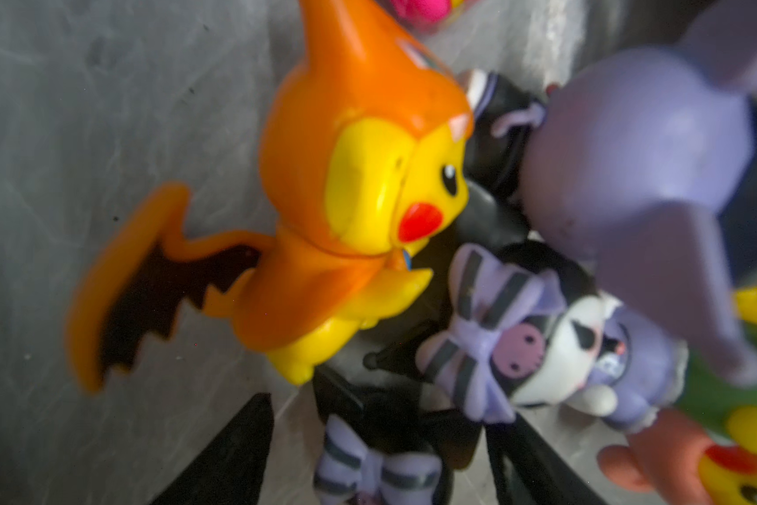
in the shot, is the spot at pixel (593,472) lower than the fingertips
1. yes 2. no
1

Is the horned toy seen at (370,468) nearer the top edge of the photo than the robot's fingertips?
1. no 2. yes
1

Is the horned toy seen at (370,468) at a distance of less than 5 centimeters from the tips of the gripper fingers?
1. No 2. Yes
2

